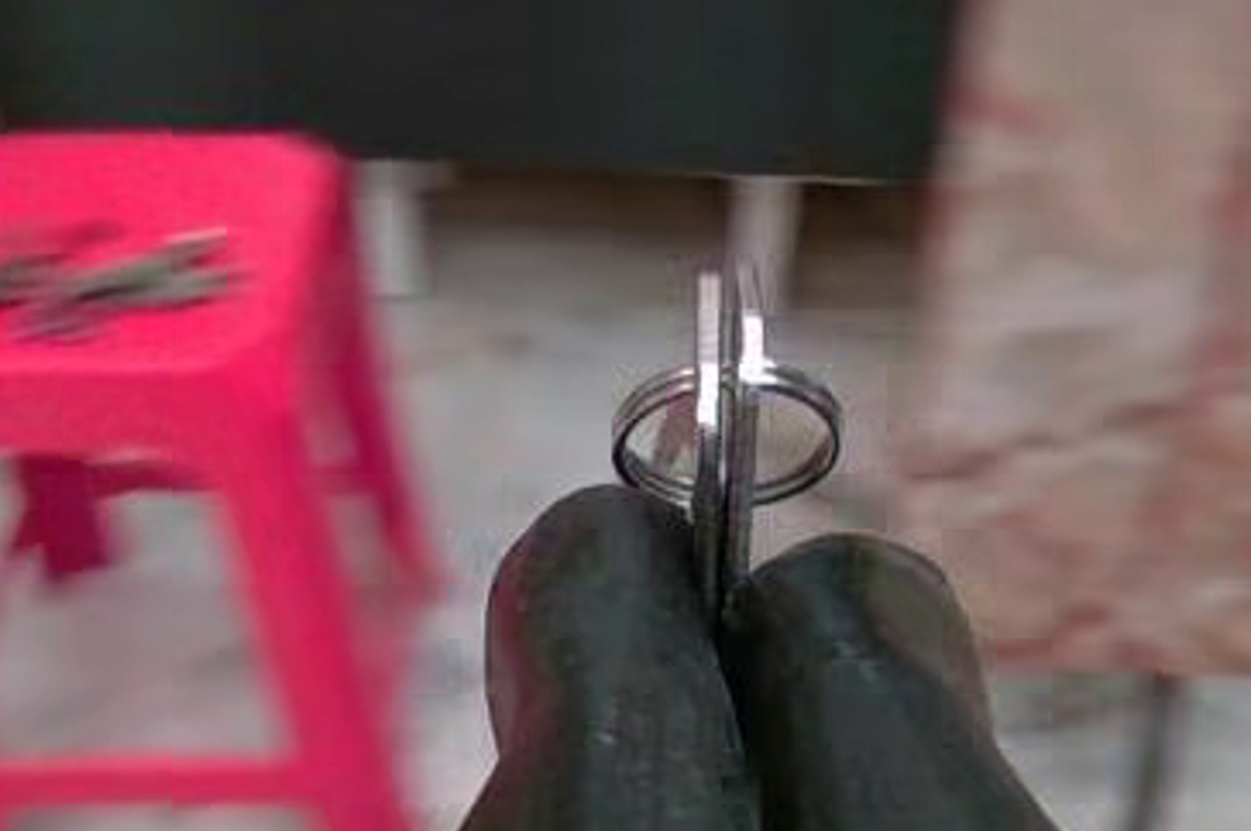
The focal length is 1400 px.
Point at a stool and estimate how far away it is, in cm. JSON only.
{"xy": [235, 417], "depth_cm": 75.0}
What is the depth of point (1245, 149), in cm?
64.3
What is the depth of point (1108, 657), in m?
0.846
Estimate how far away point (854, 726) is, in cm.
7.2
